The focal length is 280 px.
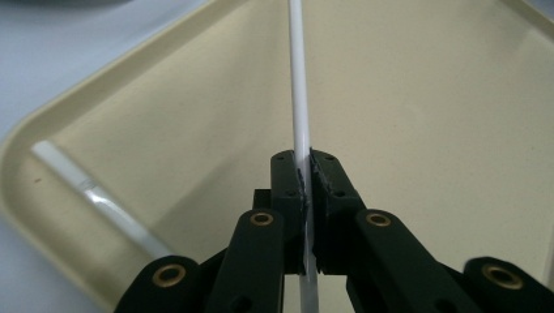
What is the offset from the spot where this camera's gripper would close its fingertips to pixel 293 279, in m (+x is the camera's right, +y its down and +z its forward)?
(-0.002, 0.049, 0.015)

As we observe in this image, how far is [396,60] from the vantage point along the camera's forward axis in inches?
8.25

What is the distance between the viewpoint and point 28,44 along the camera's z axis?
15.2 centimetres

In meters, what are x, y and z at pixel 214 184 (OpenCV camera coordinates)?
(-0.032, 0.014, 0.145)

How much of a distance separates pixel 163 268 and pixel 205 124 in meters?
0.109

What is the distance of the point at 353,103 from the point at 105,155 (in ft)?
0.478

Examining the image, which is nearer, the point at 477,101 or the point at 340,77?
the point at 340,77

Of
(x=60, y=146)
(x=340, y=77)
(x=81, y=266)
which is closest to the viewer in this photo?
(x=81, y=266)

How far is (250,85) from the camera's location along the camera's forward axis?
0.561 feet

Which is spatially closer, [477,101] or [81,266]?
[81,266]

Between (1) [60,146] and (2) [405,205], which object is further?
(2) [405,205]

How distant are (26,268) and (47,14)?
0.448 feet

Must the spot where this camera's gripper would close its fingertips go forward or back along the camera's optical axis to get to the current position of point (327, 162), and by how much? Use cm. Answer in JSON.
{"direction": "back", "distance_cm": 2.2}

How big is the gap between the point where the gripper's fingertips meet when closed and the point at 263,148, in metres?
0.050

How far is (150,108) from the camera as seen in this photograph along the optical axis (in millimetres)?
151

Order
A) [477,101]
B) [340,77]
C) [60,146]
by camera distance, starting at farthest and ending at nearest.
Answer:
1. [477,101]
2. [340,77]
3. [60,146]

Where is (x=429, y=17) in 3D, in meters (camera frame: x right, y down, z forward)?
(0.129, -0.118, 0.238)

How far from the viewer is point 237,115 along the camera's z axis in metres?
0.162

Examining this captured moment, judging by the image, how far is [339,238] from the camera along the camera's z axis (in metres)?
0.072

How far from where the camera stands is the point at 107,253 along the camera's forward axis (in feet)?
0.398

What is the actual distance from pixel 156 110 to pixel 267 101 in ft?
0.204

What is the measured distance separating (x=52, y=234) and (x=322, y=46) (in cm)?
18.4

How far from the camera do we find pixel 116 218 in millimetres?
128

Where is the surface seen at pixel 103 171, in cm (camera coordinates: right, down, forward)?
(-8.3, 0.7, 13.4)

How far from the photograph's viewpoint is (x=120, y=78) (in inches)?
5.77

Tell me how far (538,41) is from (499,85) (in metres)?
0.090

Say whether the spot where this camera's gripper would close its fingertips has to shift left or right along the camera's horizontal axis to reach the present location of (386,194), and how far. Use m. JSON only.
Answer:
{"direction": "right", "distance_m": 0.054}
